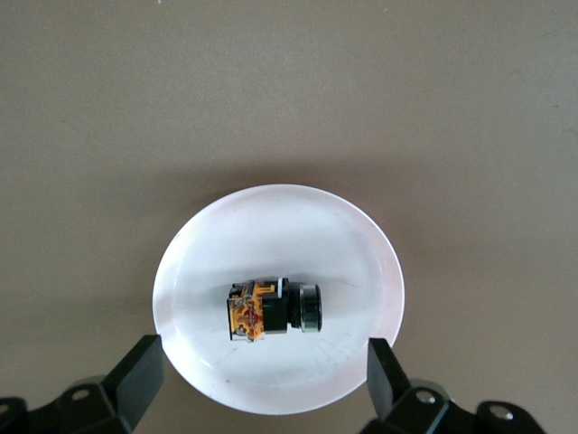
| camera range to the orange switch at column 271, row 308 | 243 mm. |
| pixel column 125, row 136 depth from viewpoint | 240 mm. |
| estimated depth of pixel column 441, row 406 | 101 mm. |
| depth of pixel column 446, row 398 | 106 mm. |
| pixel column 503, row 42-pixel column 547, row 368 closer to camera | Pixel column 503, row 42. |
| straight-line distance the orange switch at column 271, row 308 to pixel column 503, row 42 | 246 mm. |
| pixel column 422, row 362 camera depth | 295 mm. |
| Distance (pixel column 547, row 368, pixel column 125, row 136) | 394 mm. |
